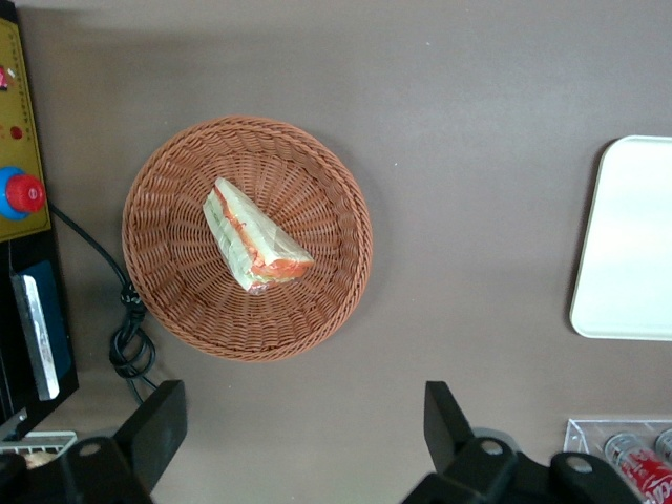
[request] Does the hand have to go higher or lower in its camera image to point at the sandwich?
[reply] up
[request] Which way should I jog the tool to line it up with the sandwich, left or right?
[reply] left
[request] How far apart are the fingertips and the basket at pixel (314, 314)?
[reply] 35.9cm
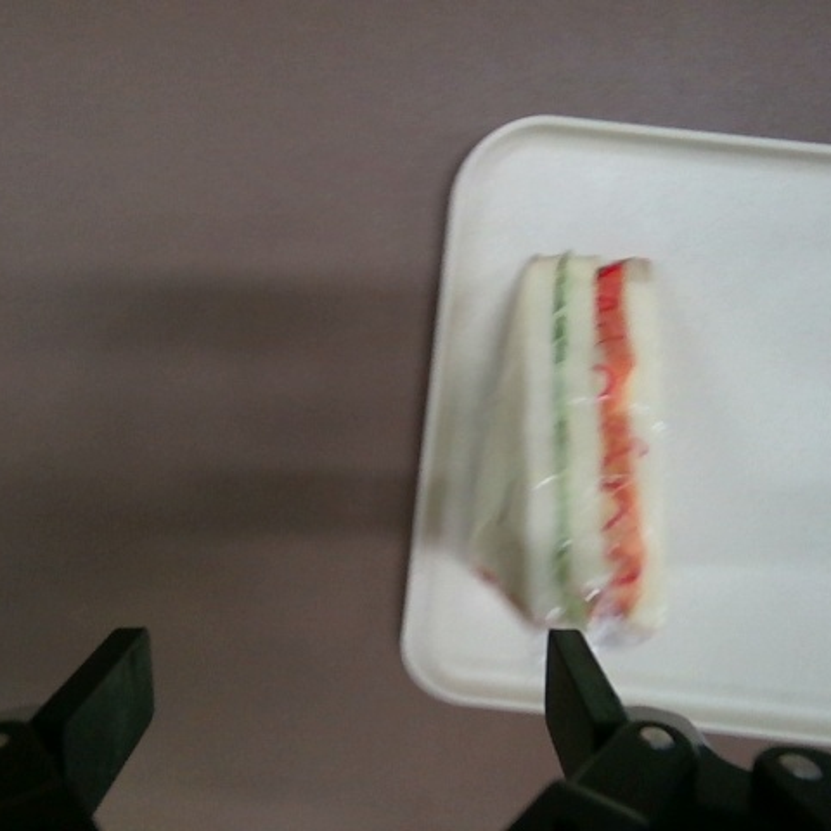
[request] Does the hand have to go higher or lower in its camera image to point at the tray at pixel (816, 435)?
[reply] up
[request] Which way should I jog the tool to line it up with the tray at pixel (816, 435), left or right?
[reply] right
